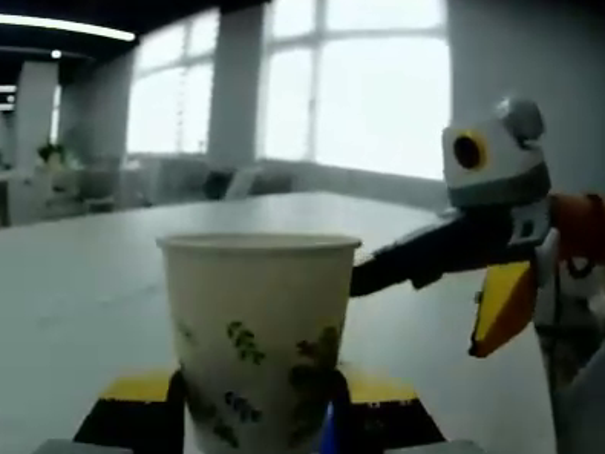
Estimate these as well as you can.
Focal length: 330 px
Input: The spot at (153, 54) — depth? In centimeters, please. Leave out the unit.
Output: 354.3
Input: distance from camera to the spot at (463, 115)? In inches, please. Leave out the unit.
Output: 80.4
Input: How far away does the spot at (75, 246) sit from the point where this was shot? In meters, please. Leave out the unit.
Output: 0.586
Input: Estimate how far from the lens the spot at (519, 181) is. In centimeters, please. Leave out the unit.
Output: 18.3
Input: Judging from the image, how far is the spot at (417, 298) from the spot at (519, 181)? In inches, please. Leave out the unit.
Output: 15.3
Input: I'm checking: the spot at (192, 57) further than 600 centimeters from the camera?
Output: Nope
